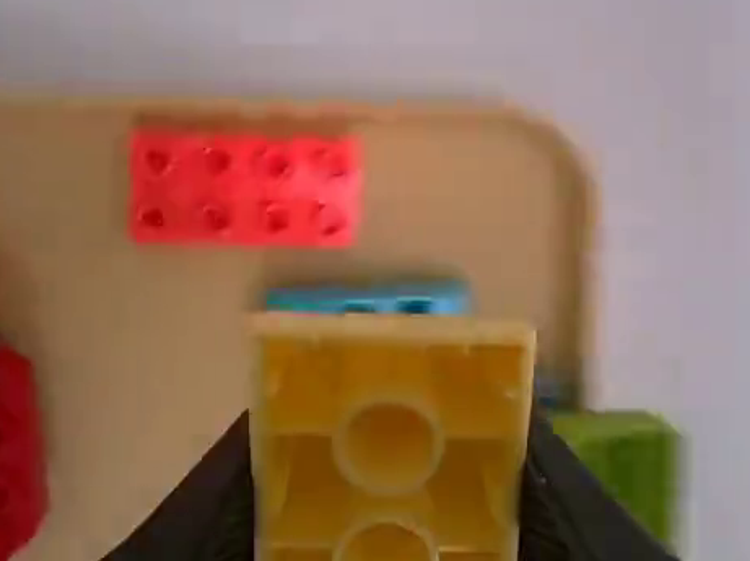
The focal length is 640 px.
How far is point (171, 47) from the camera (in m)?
0.181
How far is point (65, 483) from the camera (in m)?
0.186
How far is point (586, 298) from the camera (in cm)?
21.4
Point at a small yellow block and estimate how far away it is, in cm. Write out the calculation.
Location: (391, 420)
Opposite edges: (252, 451), (524, 451)
Apparent span = 524 - 252 = 272 px
Real span ~ 3.3 cm
Distance from the camera = focal length * real span / apparent span = 640 * 3.3 / 272 = 7.8 cm
